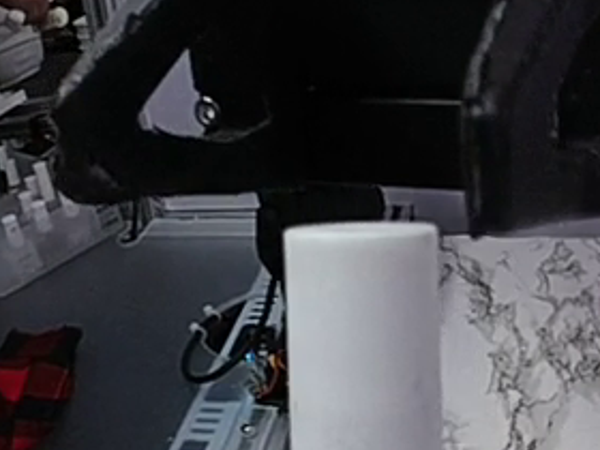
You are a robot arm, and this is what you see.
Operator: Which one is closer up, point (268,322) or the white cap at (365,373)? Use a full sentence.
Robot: From the camera's viewpoint, the closer of point (268,322) and the white cap at (365,373) is the white cap at (365,373).
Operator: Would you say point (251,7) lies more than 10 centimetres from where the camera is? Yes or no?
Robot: Yes.
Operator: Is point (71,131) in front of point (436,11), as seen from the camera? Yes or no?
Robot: Yes.
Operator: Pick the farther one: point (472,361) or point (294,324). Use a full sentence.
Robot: Given point (472,361) and point (294,324), the farther one from the lens is point (472,361).
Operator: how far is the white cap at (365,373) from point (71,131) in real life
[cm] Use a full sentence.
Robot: The segment joining point (71,131) and the white cap at (365,373) has a length of 5.1 centimetres.
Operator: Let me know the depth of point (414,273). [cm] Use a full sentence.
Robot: Point (414,273) is at a depth of 6.8 centimetres.
